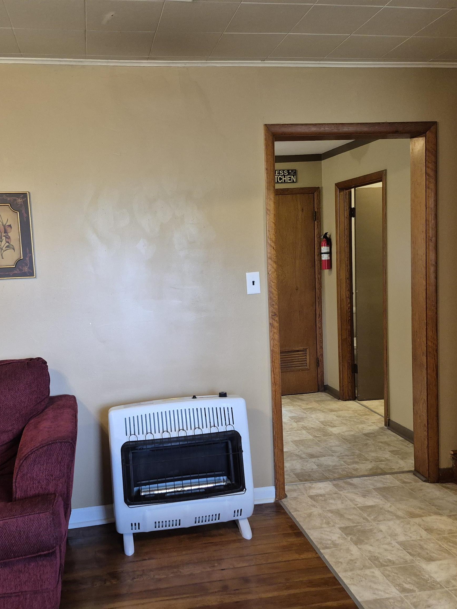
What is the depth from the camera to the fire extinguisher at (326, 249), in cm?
492.0
